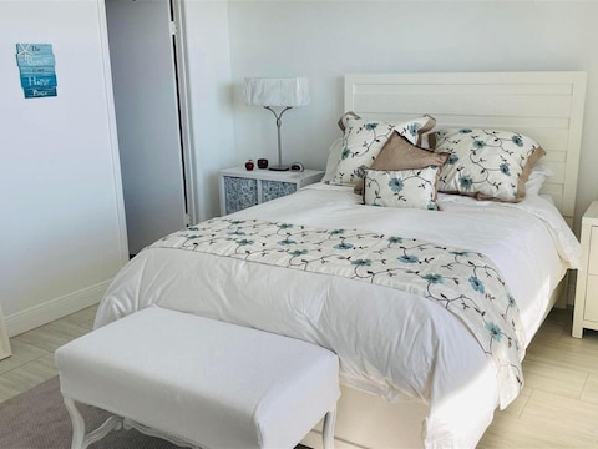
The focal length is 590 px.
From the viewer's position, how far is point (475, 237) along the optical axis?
2300 mm

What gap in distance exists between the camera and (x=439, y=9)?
11.2 ft

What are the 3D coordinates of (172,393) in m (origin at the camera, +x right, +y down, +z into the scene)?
(-0.35, 0.47, 1.67)

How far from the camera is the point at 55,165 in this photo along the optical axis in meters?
3.33

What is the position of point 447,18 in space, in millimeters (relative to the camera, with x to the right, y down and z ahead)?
(864, -1197, 3385)

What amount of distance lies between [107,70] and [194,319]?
81.3 inches

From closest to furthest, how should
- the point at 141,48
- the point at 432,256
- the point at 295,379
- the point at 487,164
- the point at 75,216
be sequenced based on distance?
the point at 295,379 → the point at 432,256 → the point at 487,164 → the point at 75,216 → the point at 141,48

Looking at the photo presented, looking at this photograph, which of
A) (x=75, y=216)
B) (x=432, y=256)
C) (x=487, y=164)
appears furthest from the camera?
(x=75, y=216)

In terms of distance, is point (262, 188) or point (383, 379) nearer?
point (383, 379)

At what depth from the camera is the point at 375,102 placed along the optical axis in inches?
145

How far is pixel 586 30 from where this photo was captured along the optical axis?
3.01 metres

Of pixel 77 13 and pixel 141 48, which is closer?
pixel 77 13

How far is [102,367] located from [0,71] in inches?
74.4

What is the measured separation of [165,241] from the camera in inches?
95.9

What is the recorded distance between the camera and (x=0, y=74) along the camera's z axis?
3.00 meters

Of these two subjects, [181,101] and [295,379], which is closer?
[295,379]

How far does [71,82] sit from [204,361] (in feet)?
7.25

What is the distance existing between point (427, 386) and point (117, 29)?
3.53 meters

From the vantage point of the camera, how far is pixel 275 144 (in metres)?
4.28

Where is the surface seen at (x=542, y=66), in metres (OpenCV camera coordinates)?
(1.33, -0.86, 3.17)

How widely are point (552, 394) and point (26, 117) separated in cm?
287

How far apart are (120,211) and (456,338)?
2612 mm

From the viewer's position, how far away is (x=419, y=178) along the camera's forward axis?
282 cm
